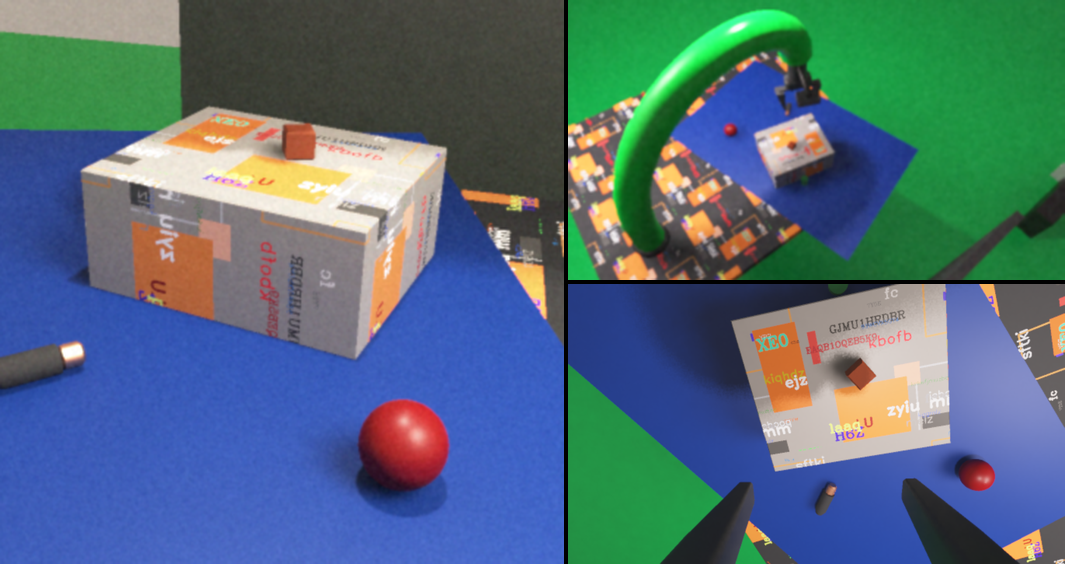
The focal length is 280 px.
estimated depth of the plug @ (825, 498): 386mm
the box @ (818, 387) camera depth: 263mm
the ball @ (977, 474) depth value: 342mm
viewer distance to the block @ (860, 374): 238mm
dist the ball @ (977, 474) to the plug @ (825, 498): 195mm
